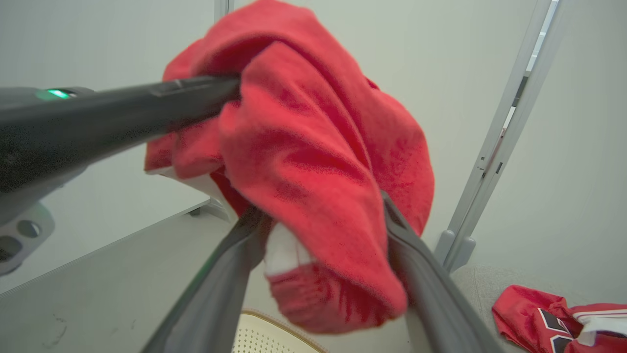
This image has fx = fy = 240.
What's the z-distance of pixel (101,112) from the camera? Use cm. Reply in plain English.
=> The estimated depth of pixel (101,112) from the camera is 7.1 centimetres.
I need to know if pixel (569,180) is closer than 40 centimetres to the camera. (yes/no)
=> No.
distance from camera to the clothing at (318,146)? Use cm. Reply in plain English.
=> In this image, the depth of the clothing at (318,146) is roughly 7.5 centimetres.
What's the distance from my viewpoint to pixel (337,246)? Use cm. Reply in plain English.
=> Pixel (337,246) lies at roughly 6.4 centimetres from the camera.
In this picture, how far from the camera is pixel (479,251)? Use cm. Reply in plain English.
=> The camera sees pixel (479,251) at a depth of 77.5 centimetres.
